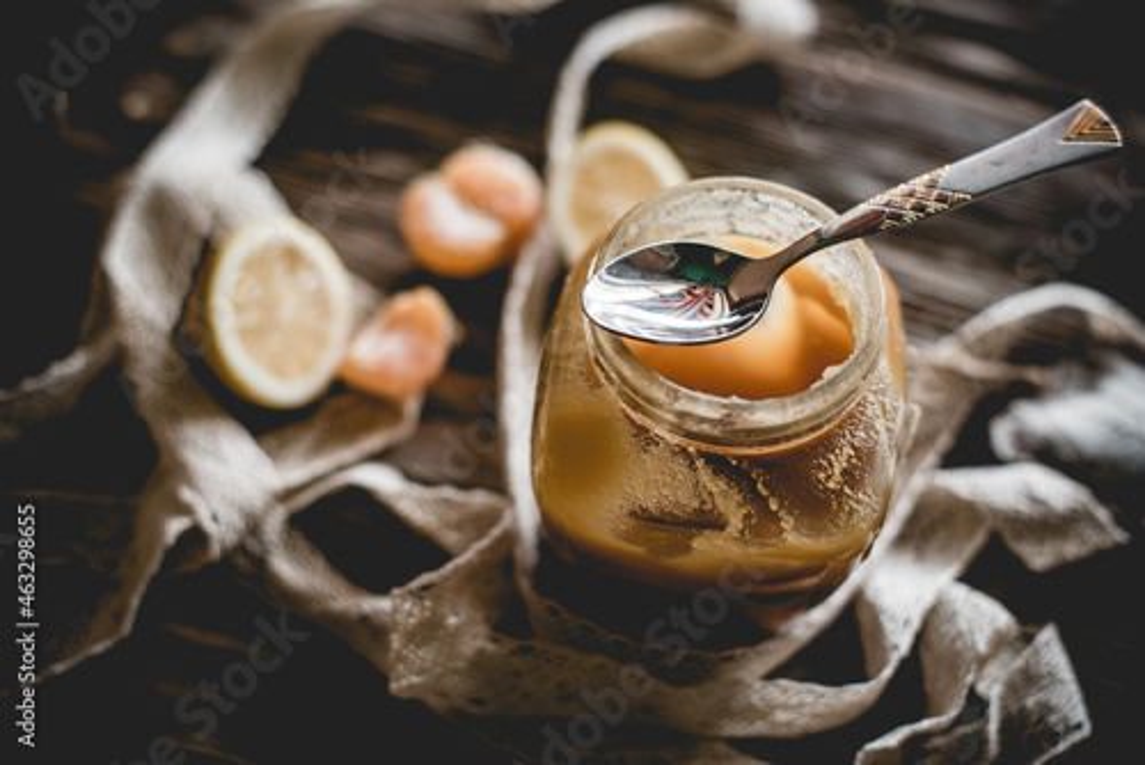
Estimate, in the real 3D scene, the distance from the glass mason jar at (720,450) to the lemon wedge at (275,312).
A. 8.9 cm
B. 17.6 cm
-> B
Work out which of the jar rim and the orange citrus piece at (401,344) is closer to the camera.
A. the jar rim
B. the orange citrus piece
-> A
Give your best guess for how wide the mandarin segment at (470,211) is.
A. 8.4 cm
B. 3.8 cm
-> B
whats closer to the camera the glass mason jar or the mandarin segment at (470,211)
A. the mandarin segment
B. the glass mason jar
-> B
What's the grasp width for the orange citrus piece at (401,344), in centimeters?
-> 2.7 cm
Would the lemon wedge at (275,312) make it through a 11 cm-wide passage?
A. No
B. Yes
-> B
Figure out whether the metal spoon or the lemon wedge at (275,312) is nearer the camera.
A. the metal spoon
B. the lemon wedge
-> A
